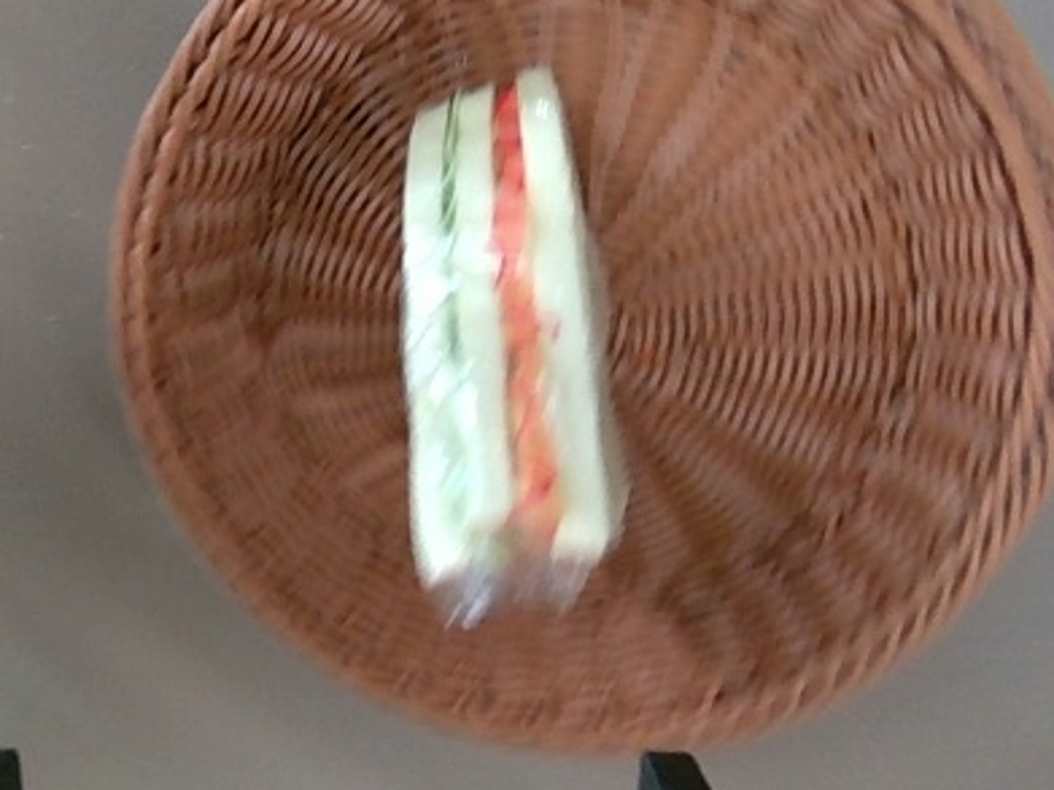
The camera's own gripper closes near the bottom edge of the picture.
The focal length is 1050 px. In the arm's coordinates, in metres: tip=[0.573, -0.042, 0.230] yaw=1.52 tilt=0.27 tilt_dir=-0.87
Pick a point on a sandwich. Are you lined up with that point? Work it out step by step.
Sandwich: at (505, 378)
Going straight down, the gripper lands at: (456, 482)
Error right in the image ≈ 0.010 m
Error up in the image ≈ 0.024 m
Image right, in the arm's axes = (cos(yaw), sin(yaw)) = (cos(1.52), sin(1.52)) = (0.051, 0.999)
Image up, in the arm's axes = (-sin(yaw), cos(yaw)) = (-0.999, 0.051)
Move = error right × image right + error up × image up = 0.010 × (0.051, 0.999) + 0.024 × (-0.999, 0.051) = (-0.023, 0.011) m
New position = tip + move = (0.573, -0.042) + (-0.023, 0.011) = (0.550, -0.031) m
Distance to move = √((-0.023)² + 0.011²) = 0.025 m
Lined up (within 0.02 m)? 0.025 ≥ 0.02, so no
